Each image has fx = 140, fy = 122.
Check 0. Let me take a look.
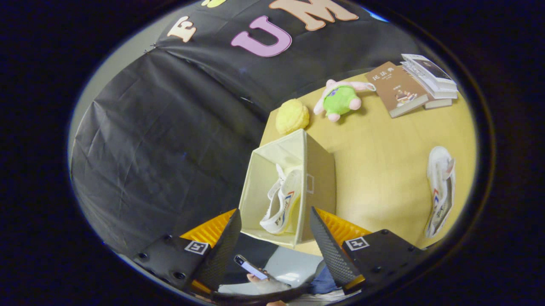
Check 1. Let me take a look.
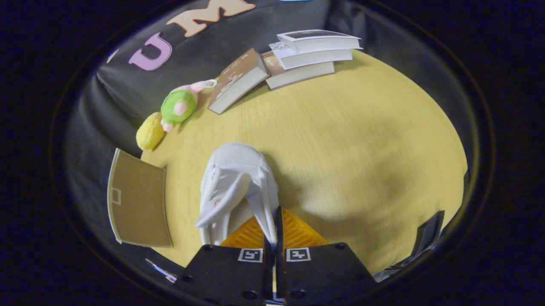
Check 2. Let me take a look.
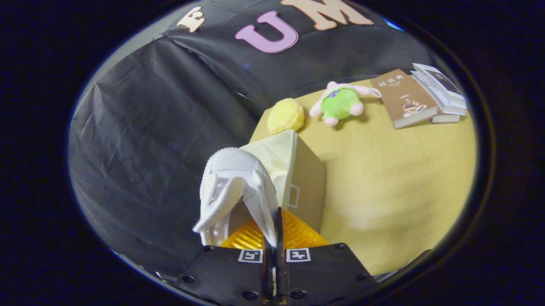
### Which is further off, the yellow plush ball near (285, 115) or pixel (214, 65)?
pixel (214, 65)

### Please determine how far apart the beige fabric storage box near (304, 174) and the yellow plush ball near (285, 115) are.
0.308 m

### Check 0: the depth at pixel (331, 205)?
0.307 m

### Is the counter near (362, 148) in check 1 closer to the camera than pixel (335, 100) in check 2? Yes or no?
yes

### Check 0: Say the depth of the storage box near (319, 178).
0.290 m

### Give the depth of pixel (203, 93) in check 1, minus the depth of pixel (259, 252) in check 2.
0.375 m

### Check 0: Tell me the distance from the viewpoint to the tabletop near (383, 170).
0.281 m

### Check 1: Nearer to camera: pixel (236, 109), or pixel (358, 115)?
pixel (358, 115)

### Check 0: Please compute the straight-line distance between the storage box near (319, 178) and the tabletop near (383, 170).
0.183 m

